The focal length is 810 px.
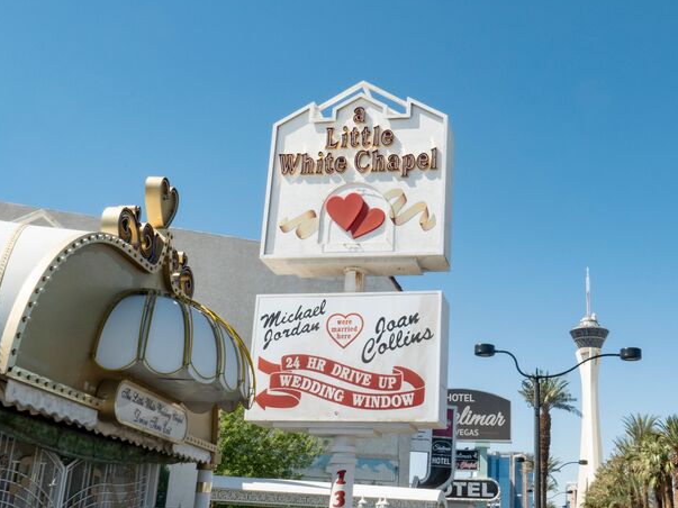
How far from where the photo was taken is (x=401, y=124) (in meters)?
21.8

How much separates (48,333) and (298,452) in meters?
28.6

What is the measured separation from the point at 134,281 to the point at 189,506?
1236cm

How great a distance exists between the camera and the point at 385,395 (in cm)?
1958

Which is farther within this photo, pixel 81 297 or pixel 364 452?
pixel 364 452

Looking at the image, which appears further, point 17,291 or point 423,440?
point 423,440

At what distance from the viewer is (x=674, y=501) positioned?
49375 millimetres

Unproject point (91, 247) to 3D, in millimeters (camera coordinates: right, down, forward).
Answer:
(-3715, -96, 12403)

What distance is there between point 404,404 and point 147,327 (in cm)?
840

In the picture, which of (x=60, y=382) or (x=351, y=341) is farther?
(x=351, y=341)

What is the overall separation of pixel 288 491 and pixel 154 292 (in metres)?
16.4

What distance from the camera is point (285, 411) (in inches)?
792

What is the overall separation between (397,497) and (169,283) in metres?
16.9

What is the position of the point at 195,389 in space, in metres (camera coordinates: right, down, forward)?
(-2.45, 2.31, 14.03)

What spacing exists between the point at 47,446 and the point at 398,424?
9258 millimetres

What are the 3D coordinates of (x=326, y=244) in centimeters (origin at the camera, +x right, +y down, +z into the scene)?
(-32, -25, 2133)

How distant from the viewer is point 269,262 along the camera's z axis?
72.0 feet

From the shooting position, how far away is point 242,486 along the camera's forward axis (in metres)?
28.2

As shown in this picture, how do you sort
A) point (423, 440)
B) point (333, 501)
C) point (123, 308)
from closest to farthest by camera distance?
point (123, 308), point (333, 501), point (423, 440)

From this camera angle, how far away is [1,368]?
33.2ft

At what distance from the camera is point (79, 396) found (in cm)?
1178

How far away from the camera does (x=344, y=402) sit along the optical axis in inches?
778

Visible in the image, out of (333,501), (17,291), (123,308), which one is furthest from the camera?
(333,501)
